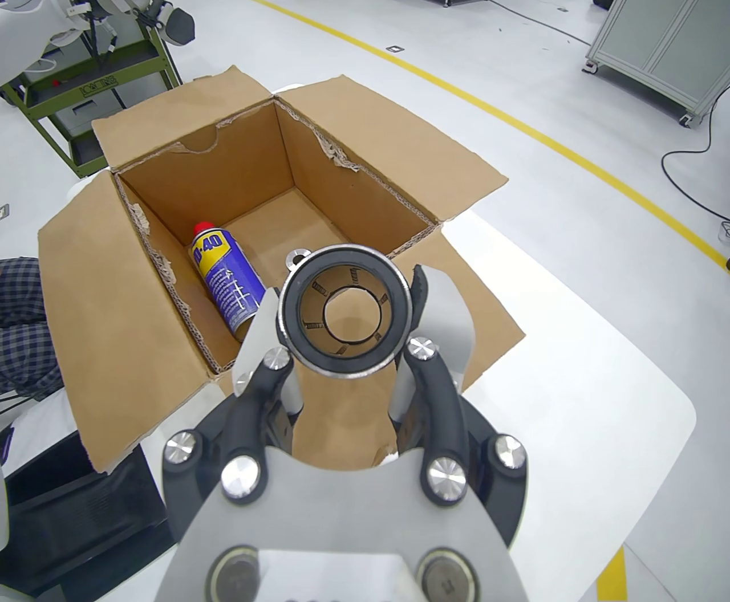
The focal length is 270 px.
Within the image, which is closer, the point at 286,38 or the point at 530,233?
the point at 530,233

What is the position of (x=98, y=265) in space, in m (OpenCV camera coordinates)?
(-0.242, -0.025, 0.252)

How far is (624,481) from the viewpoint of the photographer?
28.1cm

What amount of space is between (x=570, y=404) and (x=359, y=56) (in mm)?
2611

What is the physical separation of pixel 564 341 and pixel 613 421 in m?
0.109

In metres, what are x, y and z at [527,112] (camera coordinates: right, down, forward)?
(1.156, -1.185, 1.689)

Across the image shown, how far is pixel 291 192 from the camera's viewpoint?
19.19 inches

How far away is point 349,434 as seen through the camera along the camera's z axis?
7.72 inches

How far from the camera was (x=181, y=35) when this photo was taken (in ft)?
1.253

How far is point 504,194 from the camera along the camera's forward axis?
135.4 cm

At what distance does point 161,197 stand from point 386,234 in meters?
0.307

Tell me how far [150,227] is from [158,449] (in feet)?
0.870

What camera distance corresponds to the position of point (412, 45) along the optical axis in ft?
6.972

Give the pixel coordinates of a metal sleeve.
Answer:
(343,311)

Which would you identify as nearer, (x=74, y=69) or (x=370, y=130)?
(x=370, y=130)

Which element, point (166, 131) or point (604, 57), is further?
point (604, 57)

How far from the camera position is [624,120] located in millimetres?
1668

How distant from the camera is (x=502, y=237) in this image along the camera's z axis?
43.9 cm
